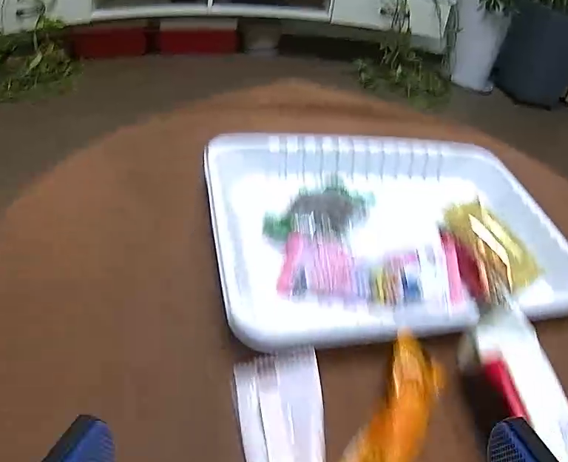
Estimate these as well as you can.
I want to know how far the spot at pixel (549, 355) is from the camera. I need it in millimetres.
280
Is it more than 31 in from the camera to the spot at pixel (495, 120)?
yes
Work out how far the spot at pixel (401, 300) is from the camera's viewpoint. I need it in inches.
11.6
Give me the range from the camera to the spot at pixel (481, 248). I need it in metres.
0.329
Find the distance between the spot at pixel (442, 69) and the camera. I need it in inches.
79.6
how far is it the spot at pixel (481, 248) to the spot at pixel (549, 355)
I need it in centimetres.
9.8
